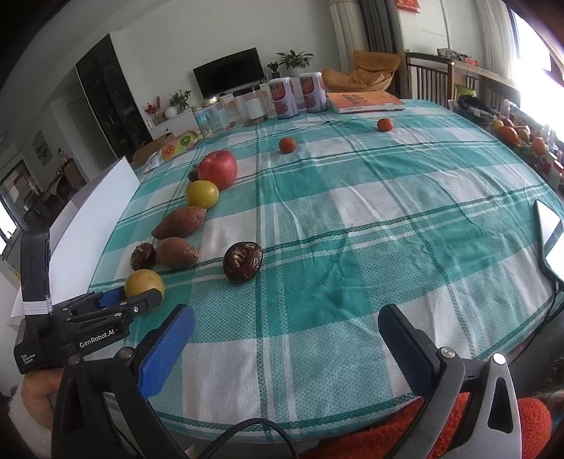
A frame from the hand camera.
Width of the dark brown fruit at pixel (243, 257) please. (Unit: centimetres) -> 3.9
which is deeper the television at pixel (216, 77) or the yellow fruit at pixel (202, 193) -> television
Which sits further from the lens, the red apple at pixel (218, 168) or the dark brown fruit at pixel (243, 257)? -> red apple
